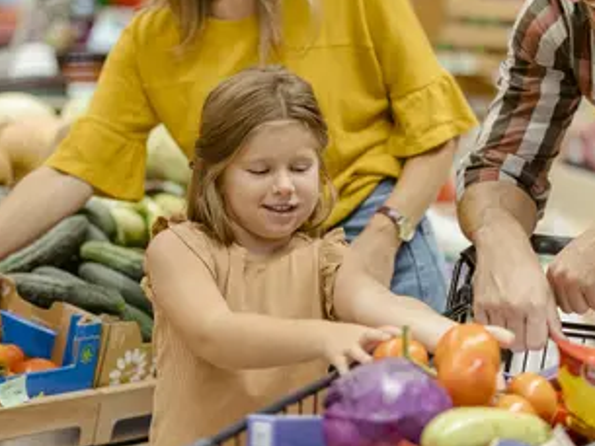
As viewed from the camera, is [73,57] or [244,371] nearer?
[244,371]

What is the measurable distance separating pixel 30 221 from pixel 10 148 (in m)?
1.37

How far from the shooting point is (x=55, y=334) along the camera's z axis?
116 inches

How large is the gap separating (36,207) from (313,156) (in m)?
0.80

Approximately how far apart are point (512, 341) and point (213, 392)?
57 cm

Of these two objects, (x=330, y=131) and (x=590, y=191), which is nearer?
(x=330, y=131)

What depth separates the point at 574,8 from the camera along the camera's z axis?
2218mm

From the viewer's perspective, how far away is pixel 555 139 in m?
2.34

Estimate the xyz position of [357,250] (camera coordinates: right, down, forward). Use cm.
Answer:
(10, 4, 233)

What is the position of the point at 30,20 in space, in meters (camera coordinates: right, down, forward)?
(-1.40, -1.06, 7.44)

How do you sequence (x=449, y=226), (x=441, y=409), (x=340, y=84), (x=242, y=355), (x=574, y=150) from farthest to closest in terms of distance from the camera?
(x=574, y=150) > (x=449, y=226) > (x=340, y=84) > (x=242, y=355) > (x=441, y=409)

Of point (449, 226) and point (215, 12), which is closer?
point (215, 12)

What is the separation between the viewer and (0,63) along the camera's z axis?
6620mm

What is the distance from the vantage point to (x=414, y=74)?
258 centimetres

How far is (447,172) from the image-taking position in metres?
2.60

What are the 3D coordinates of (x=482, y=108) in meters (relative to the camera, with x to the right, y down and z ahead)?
(0.77, -0.48, 5.86)

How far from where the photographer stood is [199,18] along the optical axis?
2612 millimetres

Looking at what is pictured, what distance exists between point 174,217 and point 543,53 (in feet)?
2.13

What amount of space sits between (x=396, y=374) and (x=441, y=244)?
2.83 metres

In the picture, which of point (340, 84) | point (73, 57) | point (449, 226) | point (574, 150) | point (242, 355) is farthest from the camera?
point (574, 150)

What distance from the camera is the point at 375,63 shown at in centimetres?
259

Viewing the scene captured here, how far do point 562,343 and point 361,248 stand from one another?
71cm

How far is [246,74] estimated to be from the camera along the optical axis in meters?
2.15
